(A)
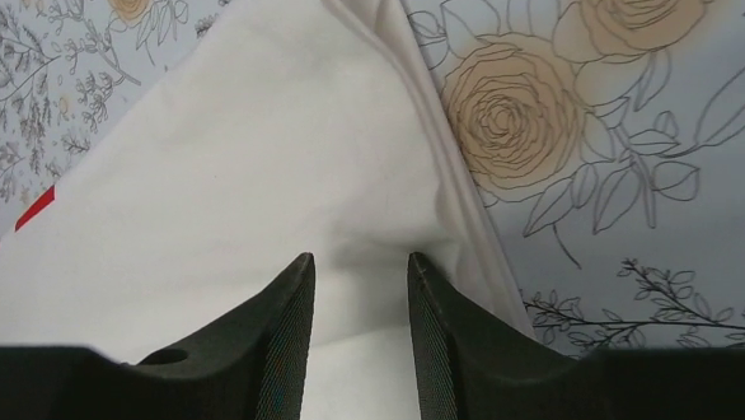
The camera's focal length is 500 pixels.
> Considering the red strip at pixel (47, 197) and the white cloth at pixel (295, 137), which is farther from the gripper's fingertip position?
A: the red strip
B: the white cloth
A
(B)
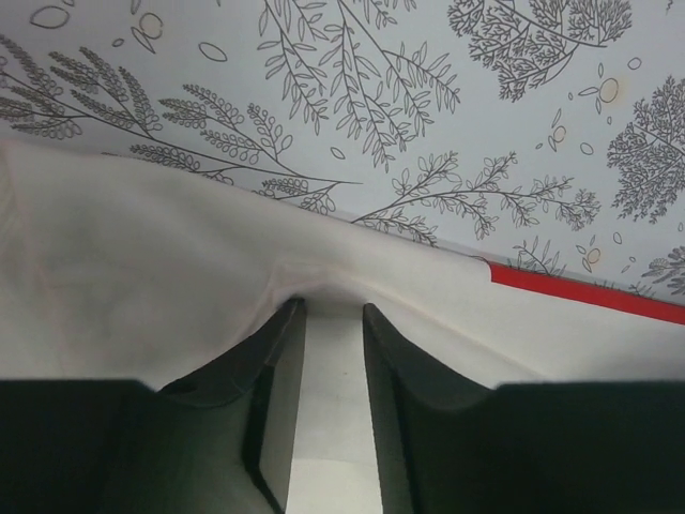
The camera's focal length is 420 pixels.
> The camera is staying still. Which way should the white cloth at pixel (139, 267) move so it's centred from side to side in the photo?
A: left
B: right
B
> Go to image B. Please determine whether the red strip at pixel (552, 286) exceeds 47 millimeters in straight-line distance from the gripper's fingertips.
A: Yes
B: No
A
